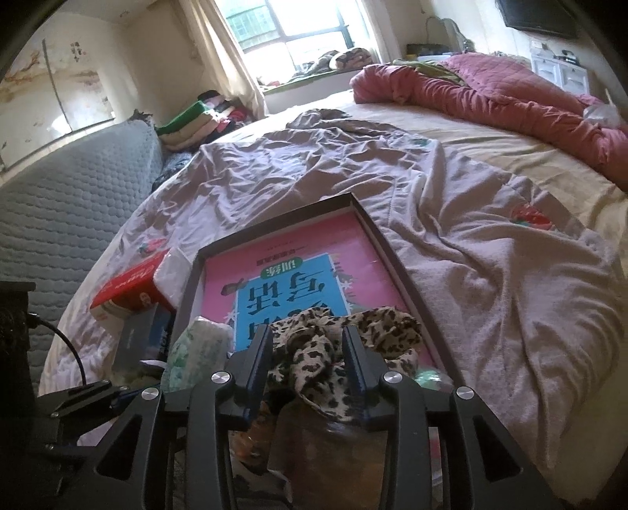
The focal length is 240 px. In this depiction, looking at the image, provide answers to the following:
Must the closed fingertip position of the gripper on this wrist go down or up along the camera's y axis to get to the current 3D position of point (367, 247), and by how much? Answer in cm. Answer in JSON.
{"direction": "up", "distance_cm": 5.8}

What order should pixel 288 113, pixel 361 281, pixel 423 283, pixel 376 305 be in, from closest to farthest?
1. pixel 423 283
2. pixel 376 305
3. pixel 361 281
4. pixel 288 113

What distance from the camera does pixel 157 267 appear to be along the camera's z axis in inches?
8.90

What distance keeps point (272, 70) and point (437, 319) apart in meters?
3.62

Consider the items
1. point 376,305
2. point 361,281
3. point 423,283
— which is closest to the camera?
point 423,283

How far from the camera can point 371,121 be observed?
0.56m

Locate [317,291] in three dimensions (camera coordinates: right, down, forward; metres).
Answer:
(0.007, 0.022, 0.230)

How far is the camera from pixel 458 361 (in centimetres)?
12.7

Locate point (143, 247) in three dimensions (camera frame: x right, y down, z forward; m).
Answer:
(-0.402, -0.050, 0.489)

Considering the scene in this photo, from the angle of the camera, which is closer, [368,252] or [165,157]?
[368,252]

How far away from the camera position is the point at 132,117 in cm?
122.7

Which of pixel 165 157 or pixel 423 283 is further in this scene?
pixel 165 157

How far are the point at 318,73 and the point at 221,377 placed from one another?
3.18 m

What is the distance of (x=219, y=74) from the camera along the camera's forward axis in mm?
1786

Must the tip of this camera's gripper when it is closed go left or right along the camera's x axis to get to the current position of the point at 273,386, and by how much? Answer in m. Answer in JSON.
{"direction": "left", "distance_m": 0.019}

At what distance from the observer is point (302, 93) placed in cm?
225.0

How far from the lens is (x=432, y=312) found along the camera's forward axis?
15.7 cm

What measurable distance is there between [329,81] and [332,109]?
6.910 feet

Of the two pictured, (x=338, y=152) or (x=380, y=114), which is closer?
(x=338, y=152)

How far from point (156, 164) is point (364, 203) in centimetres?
155.1

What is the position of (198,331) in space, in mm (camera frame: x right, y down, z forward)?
(-63, 36, 125)

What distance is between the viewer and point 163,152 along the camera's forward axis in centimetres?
138.4

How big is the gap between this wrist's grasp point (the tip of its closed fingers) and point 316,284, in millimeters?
110

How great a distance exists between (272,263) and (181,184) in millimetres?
545

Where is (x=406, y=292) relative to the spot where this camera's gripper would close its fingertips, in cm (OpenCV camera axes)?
(7.8, -1.7, 5.8)

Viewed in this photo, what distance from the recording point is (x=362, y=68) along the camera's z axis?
208.0 centimetres

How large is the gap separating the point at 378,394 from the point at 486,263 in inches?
6.63
